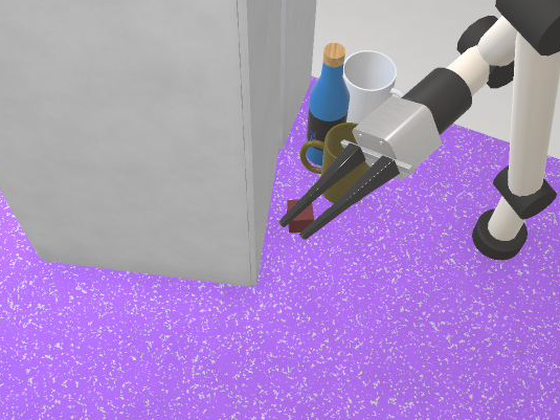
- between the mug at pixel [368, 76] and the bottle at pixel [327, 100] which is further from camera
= mug
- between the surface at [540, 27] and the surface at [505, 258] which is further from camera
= surface at [505, 258]
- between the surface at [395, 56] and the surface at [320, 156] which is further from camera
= surface at [395, 56]
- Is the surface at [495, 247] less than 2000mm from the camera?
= yes
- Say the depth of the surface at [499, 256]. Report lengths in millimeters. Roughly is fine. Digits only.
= 1062
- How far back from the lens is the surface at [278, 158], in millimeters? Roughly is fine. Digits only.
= 1172
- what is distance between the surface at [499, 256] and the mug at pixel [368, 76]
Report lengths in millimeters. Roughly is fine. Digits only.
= 370
